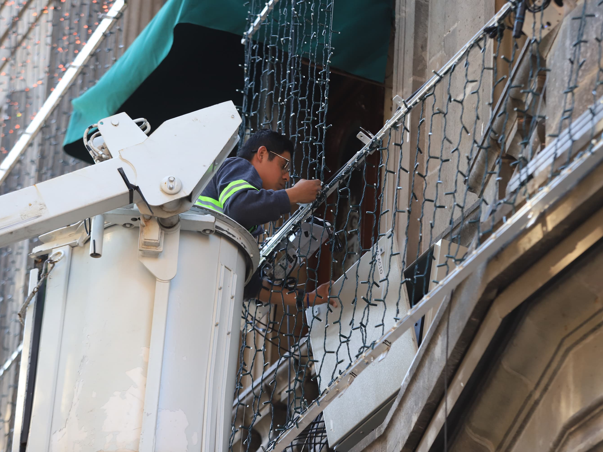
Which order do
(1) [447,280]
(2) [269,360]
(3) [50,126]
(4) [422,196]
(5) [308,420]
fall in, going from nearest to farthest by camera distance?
(1) [447,280] → (5) [308,420] → (4) [422,196] → (2) [269,360] → (3) [50,126]

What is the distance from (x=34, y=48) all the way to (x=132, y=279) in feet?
43.4

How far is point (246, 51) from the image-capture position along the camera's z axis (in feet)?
42.1

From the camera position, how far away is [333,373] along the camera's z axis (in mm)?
7866

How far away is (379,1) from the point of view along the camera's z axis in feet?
43.8

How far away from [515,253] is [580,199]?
19.8 inches

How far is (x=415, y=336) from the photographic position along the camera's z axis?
27.9 feet

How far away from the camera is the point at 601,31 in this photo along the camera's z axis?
6.06 m

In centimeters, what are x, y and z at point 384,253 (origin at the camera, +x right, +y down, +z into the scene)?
(40, 13, 856)

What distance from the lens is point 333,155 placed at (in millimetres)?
16498

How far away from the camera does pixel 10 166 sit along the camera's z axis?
52.8ft

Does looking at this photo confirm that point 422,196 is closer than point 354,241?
Yes

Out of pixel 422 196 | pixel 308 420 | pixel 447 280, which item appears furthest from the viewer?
pixel 422 196

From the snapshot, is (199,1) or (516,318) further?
(199,1)

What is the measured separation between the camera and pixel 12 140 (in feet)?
66.1

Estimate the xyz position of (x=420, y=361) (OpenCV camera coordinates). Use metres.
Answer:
(0.47, 0.54, 7.05)

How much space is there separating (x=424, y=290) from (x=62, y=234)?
157 cm

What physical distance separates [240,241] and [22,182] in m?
11.6

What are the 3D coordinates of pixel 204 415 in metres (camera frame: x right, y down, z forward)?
(-0.37, 0.73, 6.90)

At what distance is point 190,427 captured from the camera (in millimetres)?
6796

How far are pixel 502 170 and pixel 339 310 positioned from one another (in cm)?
161

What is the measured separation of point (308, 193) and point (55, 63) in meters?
10.6

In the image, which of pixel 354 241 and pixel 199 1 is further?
pixel 354 241
